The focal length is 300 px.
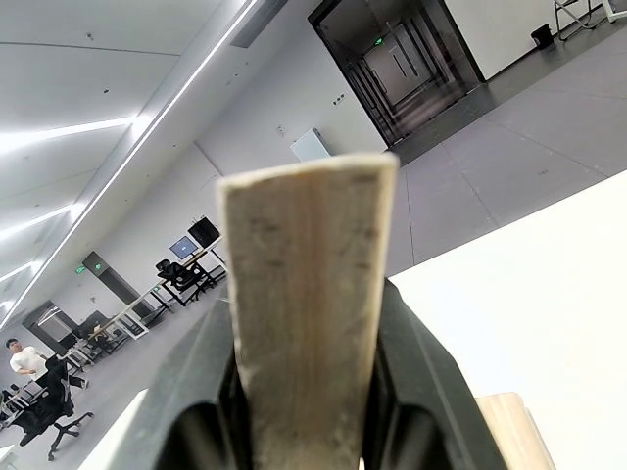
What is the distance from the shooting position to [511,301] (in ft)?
0.958

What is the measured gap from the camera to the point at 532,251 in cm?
32.7

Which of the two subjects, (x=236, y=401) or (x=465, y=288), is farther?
(x=465, y=288)

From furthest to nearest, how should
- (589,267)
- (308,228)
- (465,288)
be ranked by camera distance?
(465,288)
(589,267)
(308,228)

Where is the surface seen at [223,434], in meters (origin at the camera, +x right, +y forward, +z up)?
(-0.015, 0.051, -0.031)

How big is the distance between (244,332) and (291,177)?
0.029 meters

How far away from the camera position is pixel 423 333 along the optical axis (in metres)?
0.060

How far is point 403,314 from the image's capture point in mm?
63

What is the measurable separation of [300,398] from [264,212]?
0.035 meters

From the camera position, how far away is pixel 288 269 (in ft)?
0.172

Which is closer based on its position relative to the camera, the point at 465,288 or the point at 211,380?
the point at 211,380

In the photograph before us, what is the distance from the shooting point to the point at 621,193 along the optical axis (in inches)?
12.22

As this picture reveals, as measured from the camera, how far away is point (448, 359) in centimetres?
5.6

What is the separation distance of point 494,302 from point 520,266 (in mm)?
54

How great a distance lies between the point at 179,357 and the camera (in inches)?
2.23

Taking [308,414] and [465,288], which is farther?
[465,288]

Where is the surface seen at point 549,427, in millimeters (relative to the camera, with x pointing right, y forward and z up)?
(156, 194, -115)

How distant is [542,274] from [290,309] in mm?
334

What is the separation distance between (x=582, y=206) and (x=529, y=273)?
11.2 centimetres

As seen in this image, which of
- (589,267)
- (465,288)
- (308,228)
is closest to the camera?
(308,228)

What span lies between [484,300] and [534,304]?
4.6cm

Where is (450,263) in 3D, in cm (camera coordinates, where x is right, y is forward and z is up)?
(18.7, 40.2, -1.6)

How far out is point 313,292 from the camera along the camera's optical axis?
5.3cm
